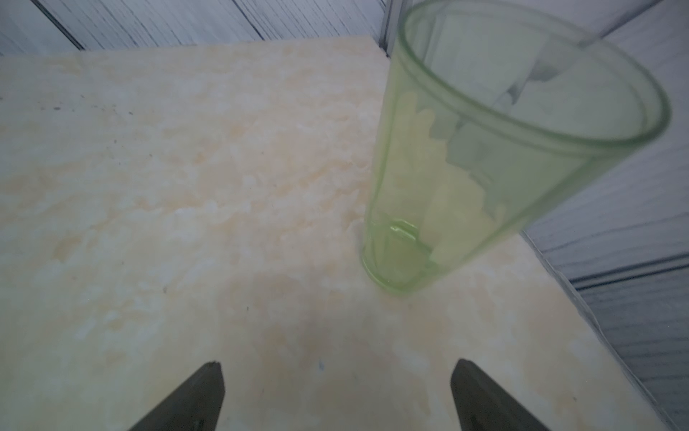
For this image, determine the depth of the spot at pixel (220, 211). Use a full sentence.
The spot at pixel (220, 211) appears at a camera distance of 7.6 inches.
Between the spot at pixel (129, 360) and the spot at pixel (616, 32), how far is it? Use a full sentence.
The Euclidean distance from the spot at pixel (616, 32) to the spot at pixel (129, 360) measures 15.5 inches.
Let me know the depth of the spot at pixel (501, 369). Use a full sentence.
The spot at pixel (501, 369) lies at roughly 6.0 inches from the camera.
